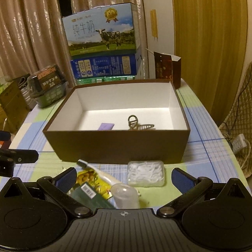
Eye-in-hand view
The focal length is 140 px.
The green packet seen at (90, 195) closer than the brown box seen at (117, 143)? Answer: yes
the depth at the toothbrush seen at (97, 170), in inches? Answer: Looks like 13.4 inches.
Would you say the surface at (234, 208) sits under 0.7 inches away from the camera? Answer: no
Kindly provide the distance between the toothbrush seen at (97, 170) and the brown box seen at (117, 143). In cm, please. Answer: approx 8.9 centimeters
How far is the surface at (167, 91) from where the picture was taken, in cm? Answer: Close to 48.5 centimeters.
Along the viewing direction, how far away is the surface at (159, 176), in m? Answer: 0.306 meters.
